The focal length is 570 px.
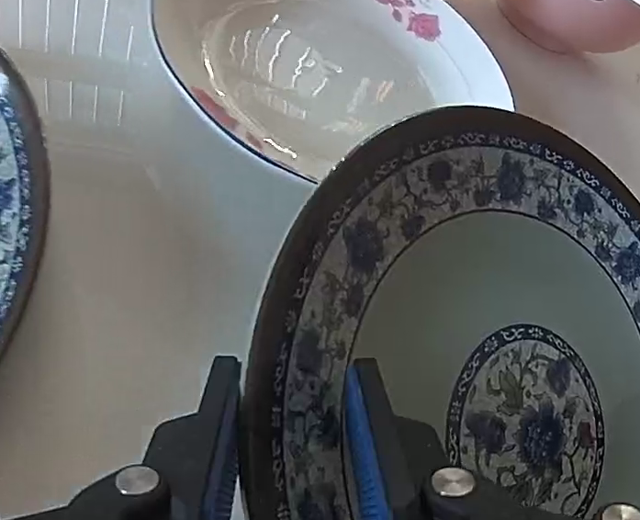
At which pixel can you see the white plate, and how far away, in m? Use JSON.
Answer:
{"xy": [331, 48], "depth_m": 0.269}

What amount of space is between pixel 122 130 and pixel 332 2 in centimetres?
14.2

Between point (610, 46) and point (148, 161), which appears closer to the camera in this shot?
point (148, 161)

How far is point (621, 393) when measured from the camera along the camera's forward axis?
0.18 m

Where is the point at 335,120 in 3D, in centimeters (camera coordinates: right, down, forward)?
(0.7, -6.1, 24.4)

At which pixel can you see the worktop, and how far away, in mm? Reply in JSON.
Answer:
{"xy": [120, 231], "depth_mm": 182}

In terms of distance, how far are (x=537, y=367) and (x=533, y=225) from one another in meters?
0.05

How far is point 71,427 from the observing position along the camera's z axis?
14.8 cm

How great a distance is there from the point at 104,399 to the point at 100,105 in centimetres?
11.4

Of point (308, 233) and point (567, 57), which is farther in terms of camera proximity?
point (567, 57)

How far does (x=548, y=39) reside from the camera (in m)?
0.34

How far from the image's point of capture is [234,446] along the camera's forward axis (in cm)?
10.2

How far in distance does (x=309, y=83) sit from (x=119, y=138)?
9.5 centimetres

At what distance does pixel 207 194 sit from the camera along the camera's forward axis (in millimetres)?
202

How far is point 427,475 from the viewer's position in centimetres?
8.4

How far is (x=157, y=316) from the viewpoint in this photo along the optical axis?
0.17 m

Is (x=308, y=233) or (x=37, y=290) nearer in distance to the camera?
(x=308, y=233)

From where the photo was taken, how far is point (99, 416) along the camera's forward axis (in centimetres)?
15.2

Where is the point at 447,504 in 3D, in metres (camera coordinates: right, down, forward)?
(0.019, 0.036, 0.076)
